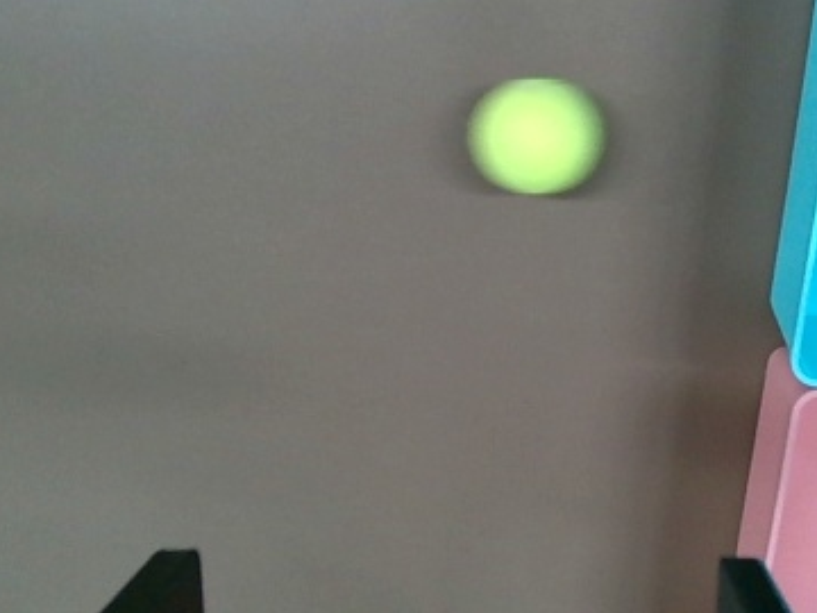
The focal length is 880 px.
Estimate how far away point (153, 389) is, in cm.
58.9
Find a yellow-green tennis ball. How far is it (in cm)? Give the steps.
Pixel: (536, 128)
Opposite edges: (468, 137), (604, 137)
Size in the image = 604 - 468 = 136 px
Physical size: about 8.3 cm
Distance = focal length * physical size / size in the image = 880 * 8.3 / 136 = 53.7 cm
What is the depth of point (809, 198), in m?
0.464
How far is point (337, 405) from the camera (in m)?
0.584
